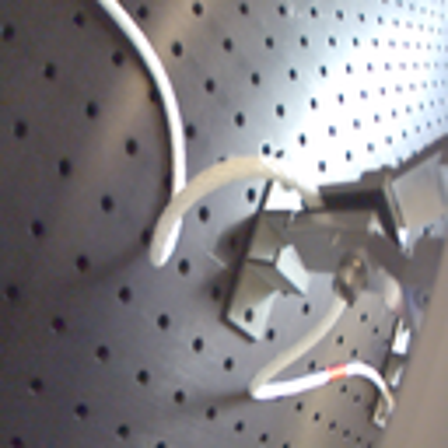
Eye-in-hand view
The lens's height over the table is 0.172m.
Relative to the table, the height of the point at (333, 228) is 0.098m.
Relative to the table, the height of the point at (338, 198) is 0.092m.
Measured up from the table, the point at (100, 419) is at 0.000m.
